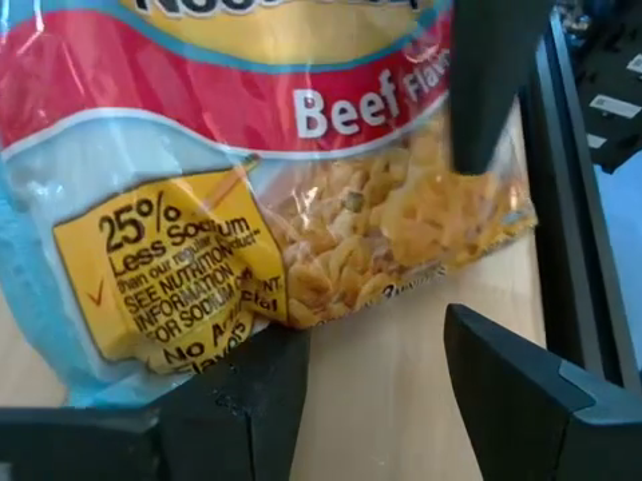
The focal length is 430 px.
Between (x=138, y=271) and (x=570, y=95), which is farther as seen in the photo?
(x=570, y=95)

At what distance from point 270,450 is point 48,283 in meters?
0.048

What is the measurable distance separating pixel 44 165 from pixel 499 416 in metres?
0.091

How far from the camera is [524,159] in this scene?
0.178m

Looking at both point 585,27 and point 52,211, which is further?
point 585,27

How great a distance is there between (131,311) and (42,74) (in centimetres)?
4.3

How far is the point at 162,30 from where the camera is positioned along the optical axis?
79mm

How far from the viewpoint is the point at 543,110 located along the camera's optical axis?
0.189 m

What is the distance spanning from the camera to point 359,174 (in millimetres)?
93

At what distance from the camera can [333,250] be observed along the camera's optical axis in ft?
0.293

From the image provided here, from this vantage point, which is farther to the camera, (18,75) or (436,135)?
(436,135)

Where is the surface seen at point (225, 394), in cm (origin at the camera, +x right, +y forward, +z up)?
(-1.4, 6.2, -2.2)

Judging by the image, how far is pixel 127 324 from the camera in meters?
0.078

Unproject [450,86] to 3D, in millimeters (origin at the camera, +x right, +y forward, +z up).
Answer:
(26, 85, 31)

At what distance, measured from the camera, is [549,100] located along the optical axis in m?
0.192

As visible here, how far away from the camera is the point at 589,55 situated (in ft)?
1.181

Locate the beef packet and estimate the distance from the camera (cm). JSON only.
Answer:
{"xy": [237, 174], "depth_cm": 8.4}
